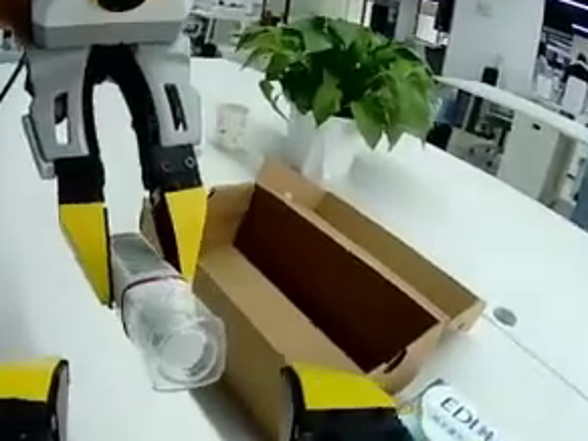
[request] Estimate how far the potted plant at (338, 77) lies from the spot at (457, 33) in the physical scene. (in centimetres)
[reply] The estimated distance from the potted plant at (338, 77) to the spot at (457, 33) is 521.3 centimetres.
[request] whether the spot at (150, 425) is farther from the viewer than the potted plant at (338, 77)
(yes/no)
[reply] no
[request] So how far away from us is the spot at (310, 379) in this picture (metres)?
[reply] From where the picture was taken, the spot at (310, 379) is about 0.104 metres away.
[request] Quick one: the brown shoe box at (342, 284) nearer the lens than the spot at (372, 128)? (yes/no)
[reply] yes
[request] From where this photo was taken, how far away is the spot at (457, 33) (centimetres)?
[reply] The camera is separated from the spot at (457, 33) by 495.0 centimetres.
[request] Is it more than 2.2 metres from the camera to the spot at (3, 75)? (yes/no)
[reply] no
